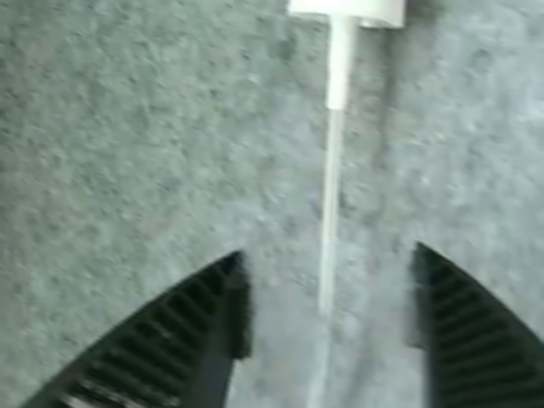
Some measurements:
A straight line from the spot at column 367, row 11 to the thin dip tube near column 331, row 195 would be 47 mm long.
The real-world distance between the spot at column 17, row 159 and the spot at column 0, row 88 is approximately 23 mm.
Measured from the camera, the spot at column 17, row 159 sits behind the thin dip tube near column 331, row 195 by 58 mm.
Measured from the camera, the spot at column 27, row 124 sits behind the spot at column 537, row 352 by 116 mm.
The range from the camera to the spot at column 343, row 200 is 162 mm.
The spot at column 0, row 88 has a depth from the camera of 215 mm.
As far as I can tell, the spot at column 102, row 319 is 215 mm from the camera.
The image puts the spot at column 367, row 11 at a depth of 132 mm.
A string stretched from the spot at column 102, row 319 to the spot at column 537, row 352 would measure 149 mm.
